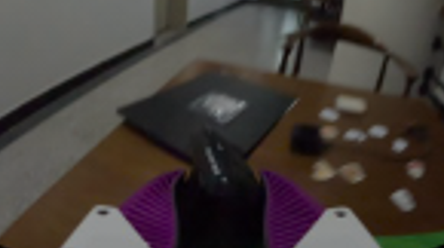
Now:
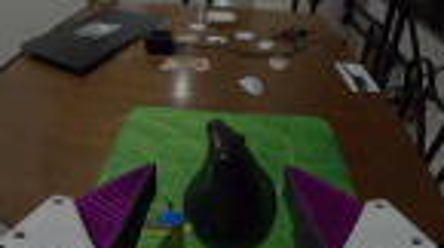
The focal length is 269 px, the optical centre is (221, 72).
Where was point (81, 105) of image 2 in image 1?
hidden
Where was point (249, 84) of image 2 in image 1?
[403, 198]
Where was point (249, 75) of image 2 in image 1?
[401, 187]
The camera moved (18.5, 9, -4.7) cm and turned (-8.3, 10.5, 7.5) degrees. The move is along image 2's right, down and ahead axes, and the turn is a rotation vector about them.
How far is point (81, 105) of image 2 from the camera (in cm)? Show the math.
In image 1: hidden, so can't triangulate
Estimated depth ≈ 33.5 cm
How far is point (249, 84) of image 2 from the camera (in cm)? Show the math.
In image 1: (403, 198)
Lens distortion: too large to triangulate
Estimated depth ≈ 40.8 cm
